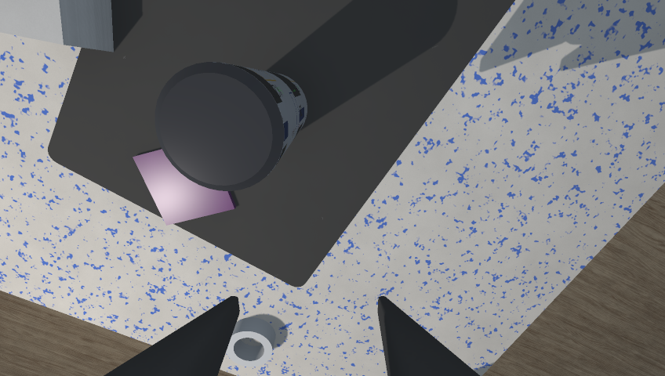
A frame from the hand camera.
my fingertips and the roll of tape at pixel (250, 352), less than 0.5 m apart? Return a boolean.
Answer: True
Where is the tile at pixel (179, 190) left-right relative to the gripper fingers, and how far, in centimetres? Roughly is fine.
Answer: 13 cm to the left, approximately.
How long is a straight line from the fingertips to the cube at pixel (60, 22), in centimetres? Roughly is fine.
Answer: 23 cm away.
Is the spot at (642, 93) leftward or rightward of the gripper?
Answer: My answer: right.
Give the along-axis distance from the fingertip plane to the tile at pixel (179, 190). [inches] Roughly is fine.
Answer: That'd be 6 in.
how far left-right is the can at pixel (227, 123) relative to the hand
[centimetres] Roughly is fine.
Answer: About 3 cm to the left.
